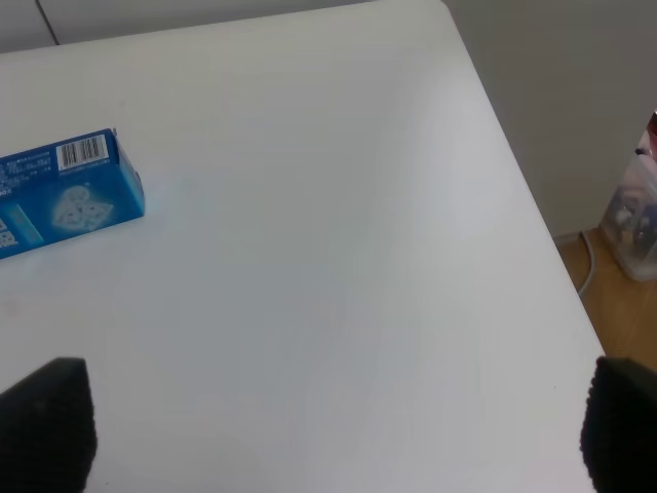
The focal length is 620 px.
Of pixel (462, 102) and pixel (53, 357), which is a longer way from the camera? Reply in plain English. It would be pixel (462, 102).
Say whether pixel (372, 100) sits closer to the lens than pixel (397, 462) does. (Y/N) N
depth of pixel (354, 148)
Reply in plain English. Pixel (354, 148) sits about 51.8 cm away.
